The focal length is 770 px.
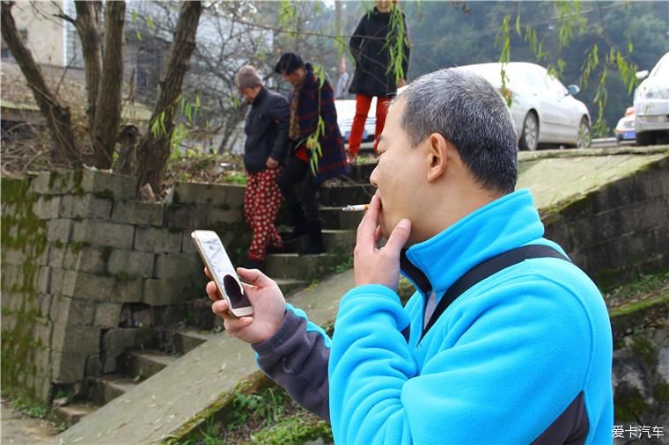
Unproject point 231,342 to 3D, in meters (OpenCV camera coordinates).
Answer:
(-0.81, 0.95, 6.06)

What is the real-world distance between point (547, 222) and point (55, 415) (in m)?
4.65

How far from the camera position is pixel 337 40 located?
16.8 feet

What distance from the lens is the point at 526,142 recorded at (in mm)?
10859

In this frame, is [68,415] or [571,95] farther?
[571,95]

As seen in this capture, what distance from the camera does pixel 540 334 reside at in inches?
50.1

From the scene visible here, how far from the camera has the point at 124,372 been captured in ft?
23.4

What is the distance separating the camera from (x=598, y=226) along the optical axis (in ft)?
16.4

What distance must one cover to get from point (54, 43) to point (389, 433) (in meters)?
19.1

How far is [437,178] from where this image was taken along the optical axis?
150 cm

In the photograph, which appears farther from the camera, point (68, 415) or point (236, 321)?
point (68, 415)

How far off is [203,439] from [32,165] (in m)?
5.56

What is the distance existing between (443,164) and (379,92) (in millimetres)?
5692

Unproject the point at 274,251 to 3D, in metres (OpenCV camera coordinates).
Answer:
(-0.58, 0.28, 7.38)

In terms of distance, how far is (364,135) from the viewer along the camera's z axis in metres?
11.4

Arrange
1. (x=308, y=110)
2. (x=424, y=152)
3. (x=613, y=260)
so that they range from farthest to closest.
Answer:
(x=308, y=110), (x=613, y=260), (x=424, y=152)

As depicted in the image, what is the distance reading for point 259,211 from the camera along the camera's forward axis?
700cm

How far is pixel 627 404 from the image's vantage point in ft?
13.6

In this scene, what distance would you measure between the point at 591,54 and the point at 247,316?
9.62ft

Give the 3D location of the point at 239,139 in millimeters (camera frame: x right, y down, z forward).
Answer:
(-1977, -1738, 16078)

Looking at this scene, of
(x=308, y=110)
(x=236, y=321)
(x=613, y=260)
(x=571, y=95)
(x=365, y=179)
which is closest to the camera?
(x=236, y=321)

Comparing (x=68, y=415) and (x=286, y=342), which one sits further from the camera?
(x=68, y=415)

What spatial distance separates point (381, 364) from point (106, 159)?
696 centimetres
